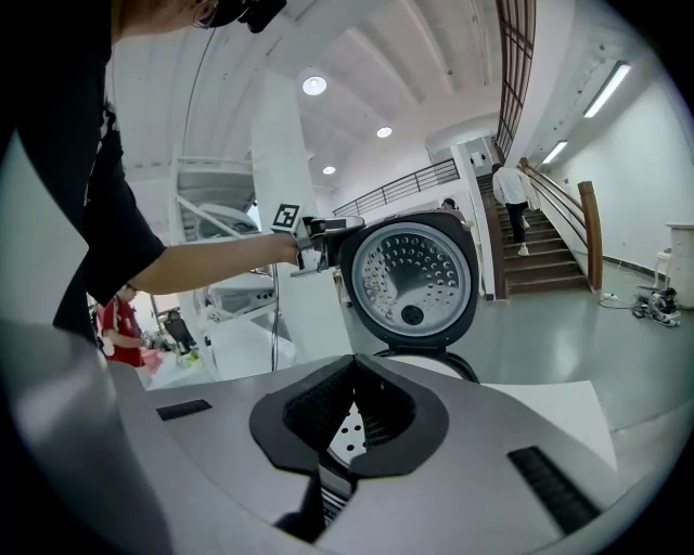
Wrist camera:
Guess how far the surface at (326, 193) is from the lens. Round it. About 741 cm from the camera.
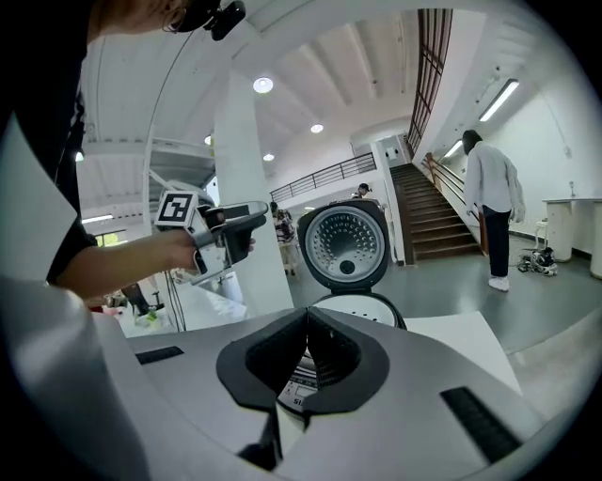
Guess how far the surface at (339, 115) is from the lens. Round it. About 555 cm from the camera.
